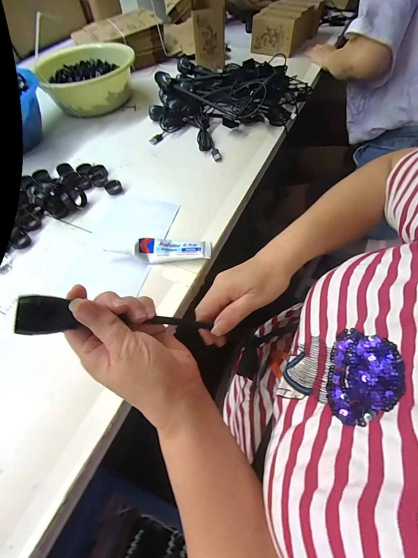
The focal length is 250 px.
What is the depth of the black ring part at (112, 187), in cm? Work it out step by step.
Edge pixels: (104, 187), (122, 187)
True span ≈ 3.3 cm
Span in pixels = 122 - 104 = 18 px
Depth = focal length * true span / span in pixels = 250 * 3.3 / 18 = 45.8 cm
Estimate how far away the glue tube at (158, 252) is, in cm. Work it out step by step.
Edge pixels: (104, 251), (212, 251)
True span ≈ 15.5 cm
Span in pixels = 212 - 104 = 108 px
Depth = focal length * true span / span in pixels = 250 * 15.5 / 108 = 35.9 cm
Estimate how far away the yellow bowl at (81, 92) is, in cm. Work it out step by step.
Edge pixels: (35, 74), (131, 74)
True span ≈ 22.9 cm
Span in pixels = 131 - 35 = 96 px
Depth = focal length * true span / span in pixels = 250 * 22.9 / 96 = 59.6 cm
